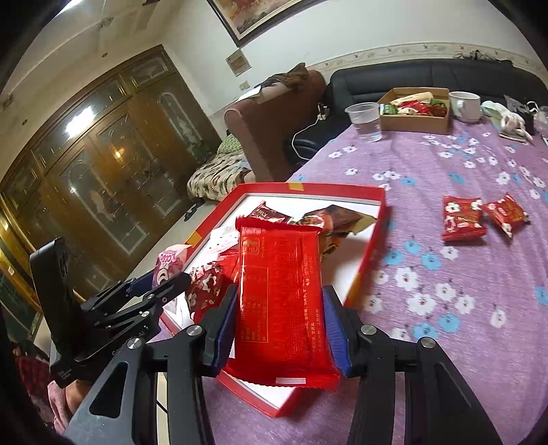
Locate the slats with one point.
not in this picture
